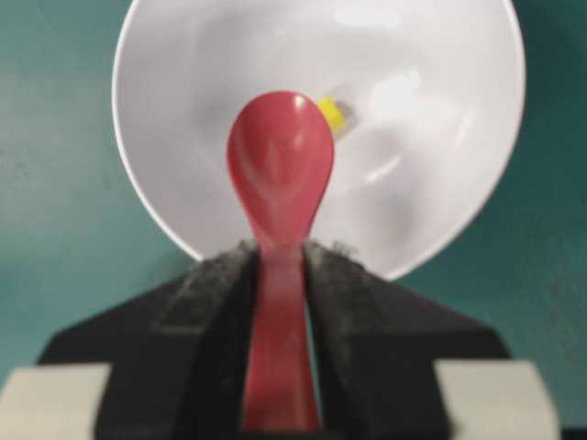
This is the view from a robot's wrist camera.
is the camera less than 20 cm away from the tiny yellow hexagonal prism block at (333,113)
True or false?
false
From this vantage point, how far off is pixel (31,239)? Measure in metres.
I'd say 0.311 m.
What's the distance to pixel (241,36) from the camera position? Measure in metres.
0.254 m or so.
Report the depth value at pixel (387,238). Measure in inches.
It's roughly 9.1 in from the lens.
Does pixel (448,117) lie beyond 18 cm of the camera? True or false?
true
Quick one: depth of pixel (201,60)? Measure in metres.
Somewhere near 0.248 m.
